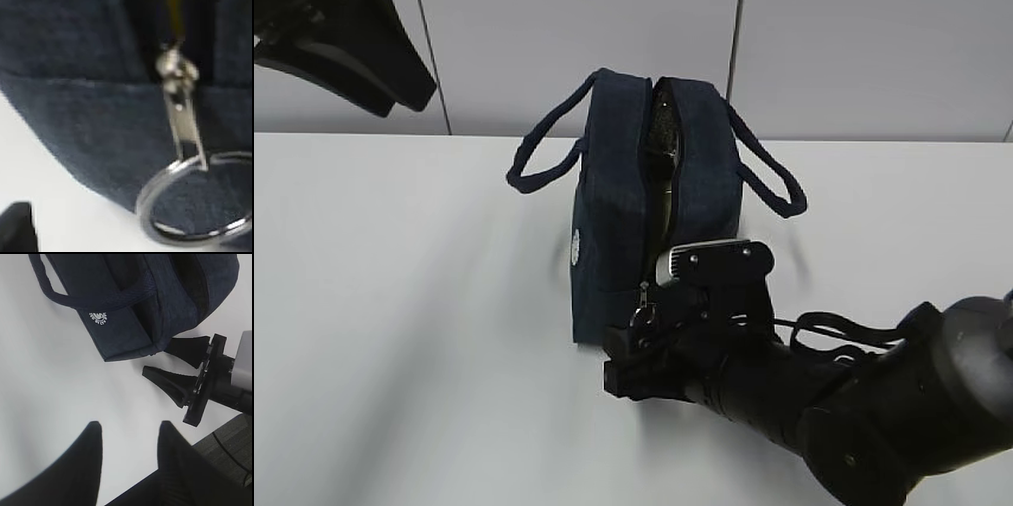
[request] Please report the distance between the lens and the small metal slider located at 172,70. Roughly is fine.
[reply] 10 cm
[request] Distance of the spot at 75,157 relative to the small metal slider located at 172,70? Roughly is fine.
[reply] 5 cm
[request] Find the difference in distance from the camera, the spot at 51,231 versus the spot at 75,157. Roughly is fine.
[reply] 6 cm
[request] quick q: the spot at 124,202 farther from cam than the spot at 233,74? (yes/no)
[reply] yes
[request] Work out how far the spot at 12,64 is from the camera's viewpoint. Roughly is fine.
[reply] 11 cm
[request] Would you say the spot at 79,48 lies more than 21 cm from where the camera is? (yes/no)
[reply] no
